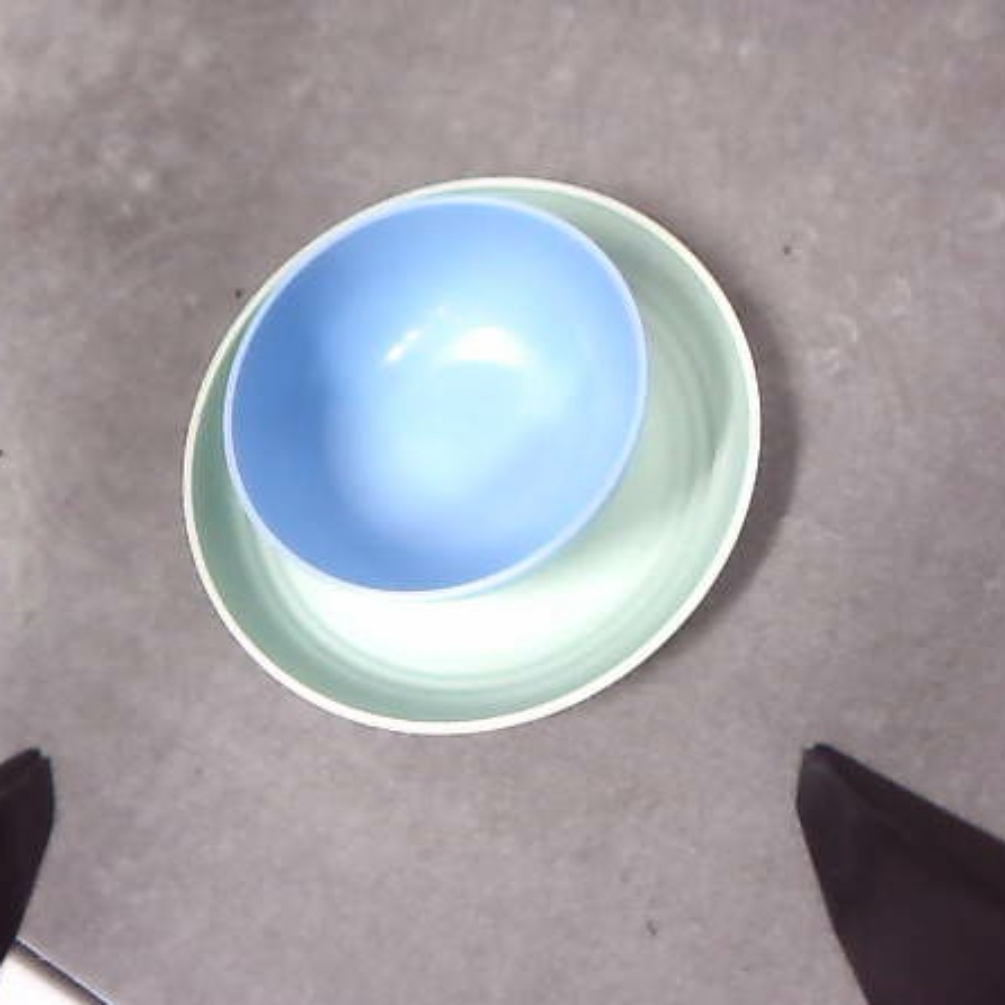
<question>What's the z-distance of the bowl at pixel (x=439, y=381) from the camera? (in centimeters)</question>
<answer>Maybe 37.9 centimeters.</answer>
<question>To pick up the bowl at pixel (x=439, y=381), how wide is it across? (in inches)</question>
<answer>5.4 inches wide.</answer>
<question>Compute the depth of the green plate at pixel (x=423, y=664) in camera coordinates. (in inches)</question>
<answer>Around 13.6 inches.</answer>
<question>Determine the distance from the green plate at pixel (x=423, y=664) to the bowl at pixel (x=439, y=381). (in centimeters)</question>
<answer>The distance is about 10.8 centimeters.</answer>
